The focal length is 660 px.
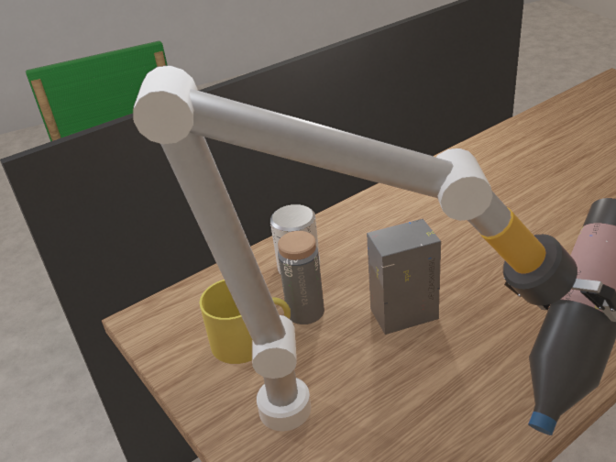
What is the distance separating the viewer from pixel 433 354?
95.3 centimetres

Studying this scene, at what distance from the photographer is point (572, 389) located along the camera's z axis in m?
0.773

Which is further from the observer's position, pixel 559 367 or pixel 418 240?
pixel 418 240

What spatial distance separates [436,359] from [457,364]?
3.1 centimetres

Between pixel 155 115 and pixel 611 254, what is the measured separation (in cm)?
57.6

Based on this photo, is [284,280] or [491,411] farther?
[284,280]

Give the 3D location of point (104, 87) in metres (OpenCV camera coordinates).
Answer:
(-0.651, -0.459, 2.146)

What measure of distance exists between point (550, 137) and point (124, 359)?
42.93 inches

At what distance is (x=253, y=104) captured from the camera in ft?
4.776

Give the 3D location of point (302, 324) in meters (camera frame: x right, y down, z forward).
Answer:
(-0.009, 0.146, 1.030)

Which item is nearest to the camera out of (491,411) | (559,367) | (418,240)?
(559,367)

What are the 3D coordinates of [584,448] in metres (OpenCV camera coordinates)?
(0.747, 0.589, 1.752)

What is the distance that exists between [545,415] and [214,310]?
0.494 metres

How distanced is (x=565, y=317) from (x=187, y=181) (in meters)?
0.483

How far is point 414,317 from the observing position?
3.253ft

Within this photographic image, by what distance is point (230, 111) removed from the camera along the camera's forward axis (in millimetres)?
621

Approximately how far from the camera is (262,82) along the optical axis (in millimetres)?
1445

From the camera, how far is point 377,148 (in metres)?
0.649

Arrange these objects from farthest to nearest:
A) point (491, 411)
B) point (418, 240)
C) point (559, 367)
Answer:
point (418, 240), point (491, 411), point (559, 367)

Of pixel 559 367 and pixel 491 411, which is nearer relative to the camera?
pixel 559 367

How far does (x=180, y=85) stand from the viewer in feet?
2.010

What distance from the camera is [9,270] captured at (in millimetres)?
2659

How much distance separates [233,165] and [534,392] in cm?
89.5
